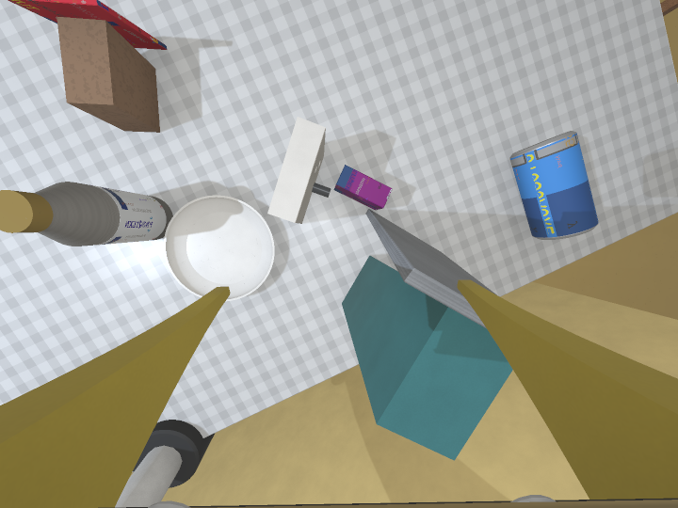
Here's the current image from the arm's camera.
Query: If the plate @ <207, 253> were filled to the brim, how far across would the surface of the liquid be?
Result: 13.0cm.
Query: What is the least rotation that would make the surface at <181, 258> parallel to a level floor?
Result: 30°.
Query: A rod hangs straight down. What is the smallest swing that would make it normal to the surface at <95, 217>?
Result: 62°.
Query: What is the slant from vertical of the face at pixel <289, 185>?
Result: 90°.
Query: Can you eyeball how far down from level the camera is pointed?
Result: 82°.
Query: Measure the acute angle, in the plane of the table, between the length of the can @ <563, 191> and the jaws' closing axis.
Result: 70°.
